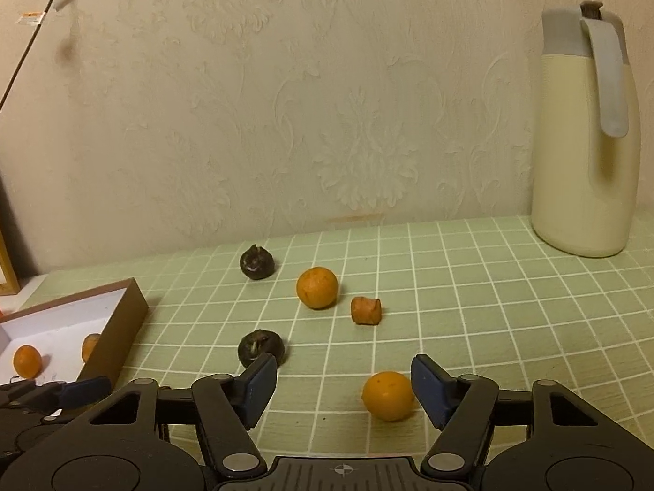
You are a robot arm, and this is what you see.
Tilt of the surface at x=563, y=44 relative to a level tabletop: 86°
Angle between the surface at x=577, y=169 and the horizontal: 90°
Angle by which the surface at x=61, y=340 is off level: 0°
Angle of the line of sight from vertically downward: 62°
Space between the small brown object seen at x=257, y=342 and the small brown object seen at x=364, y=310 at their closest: 0.062m
